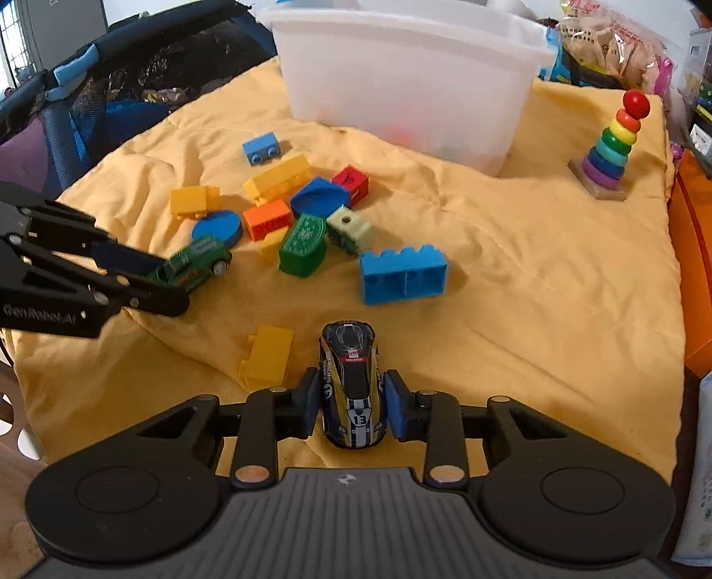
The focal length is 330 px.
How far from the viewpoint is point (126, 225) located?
218mm

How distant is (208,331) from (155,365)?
0.126 ft

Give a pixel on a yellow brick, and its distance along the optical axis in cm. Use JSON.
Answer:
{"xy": [266, 354], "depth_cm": 16.0}

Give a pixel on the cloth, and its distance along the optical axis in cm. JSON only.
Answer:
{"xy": [326, 293], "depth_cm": 19.0}

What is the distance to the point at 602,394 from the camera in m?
0.151

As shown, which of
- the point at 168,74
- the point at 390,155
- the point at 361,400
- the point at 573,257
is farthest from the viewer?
the point at 168,74

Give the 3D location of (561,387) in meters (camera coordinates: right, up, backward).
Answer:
(0.115, -0.047, -0.155)

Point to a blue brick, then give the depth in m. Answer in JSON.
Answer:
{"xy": [403, 274], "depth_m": 0.177}

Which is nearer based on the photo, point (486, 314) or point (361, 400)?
point (361, 400)

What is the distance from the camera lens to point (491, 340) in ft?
0.563

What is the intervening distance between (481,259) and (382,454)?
0.134m

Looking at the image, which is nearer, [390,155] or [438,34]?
[438,34]

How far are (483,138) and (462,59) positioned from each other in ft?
0.228

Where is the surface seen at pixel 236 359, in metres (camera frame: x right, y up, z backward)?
(-0.062, -0.030, -0.166)

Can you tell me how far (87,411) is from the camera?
14.2 cm

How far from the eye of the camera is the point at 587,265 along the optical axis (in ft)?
0.663

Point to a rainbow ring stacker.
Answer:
(612, 147)

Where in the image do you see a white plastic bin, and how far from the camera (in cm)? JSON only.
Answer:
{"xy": [410, 76], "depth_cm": 20.8}

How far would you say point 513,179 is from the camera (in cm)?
25.3

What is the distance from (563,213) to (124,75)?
1.096 metres

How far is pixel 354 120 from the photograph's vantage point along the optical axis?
0.271 m

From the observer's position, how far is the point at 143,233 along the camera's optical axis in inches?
8.36
